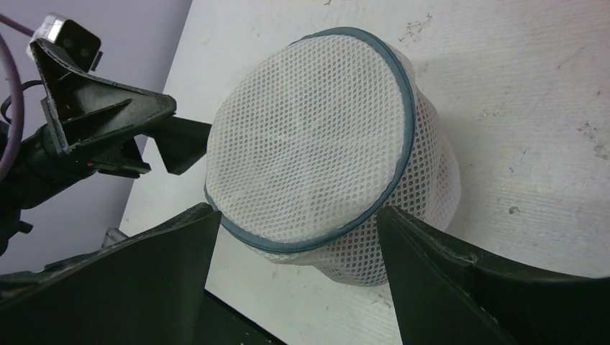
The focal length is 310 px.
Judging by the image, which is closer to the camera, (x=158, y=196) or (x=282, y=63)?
(x=282, y=63)

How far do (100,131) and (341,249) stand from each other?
198 mm

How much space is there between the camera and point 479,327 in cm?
6.6

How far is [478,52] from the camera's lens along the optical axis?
0.27 metres

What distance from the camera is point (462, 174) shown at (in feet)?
0.84

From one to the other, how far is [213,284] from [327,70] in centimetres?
33.2

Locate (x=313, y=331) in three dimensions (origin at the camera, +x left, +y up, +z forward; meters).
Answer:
(-0.011, -0.158, 0.308)

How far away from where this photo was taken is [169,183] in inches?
22.89

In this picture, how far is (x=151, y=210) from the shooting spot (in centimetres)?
59.8

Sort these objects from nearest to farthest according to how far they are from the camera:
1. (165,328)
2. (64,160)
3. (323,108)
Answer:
(165,328)
(323,108)
(64,160)

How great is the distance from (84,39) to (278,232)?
280mm

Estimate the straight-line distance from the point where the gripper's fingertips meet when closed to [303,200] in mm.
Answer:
51

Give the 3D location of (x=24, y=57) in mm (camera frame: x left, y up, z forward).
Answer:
(509, 210, 564)

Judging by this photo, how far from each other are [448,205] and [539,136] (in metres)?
0.10

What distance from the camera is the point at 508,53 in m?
0.26

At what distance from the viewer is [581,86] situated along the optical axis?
0.22m

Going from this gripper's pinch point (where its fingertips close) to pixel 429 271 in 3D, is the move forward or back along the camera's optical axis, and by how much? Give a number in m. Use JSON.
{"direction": "back", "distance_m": 0.058}

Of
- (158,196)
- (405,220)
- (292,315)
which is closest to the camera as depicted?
(405,220)

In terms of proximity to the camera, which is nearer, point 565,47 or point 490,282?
point 490,282

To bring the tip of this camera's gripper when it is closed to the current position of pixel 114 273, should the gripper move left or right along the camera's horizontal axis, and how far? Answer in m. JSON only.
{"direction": "left", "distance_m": 0.039}

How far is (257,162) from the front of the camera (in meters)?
0.23

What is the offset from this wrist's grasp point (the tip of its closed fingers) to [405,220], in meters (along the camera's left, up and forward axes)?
(-0.042, 0.000, -0.032)

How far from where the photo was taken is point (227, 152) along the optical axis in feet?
0.80

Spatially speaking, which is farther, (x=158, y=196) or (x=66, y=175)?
(x=158, y=196)

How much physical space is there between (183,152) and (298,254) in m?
0.19

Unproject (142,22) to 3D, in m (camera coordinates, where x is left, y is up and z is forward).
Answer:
(0.365, 0.340, 0.703)
